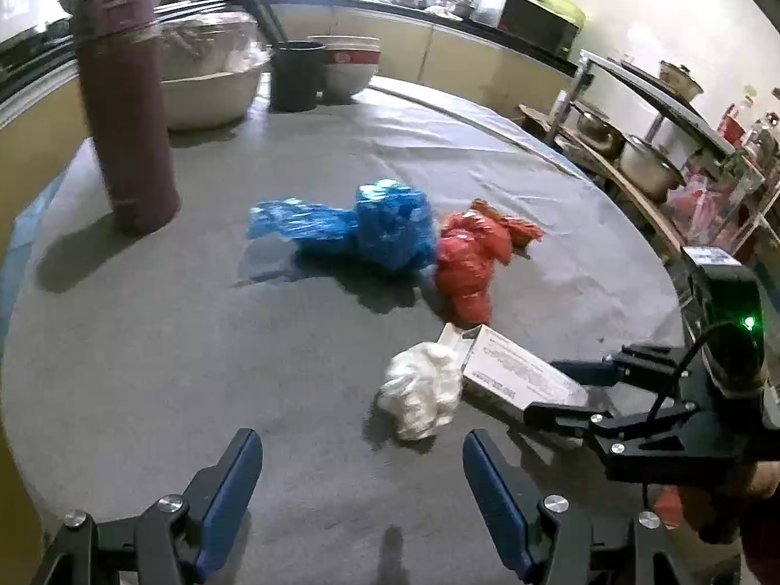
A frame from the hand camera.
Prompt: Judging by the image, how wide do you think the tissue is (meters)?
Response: 0.046 m or so.

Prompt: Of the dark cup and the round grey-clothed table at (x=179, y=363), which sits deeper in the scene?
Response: The dark cup is the more distant one.

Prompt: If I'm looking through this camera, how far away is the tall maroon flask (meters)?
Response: Approximately 0.145 m.

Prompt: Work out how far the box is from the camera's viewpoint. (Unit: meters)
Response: Maybe 0.206 m.

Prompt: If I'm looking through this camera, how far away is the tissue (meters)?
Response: 0.180 m from the camera.

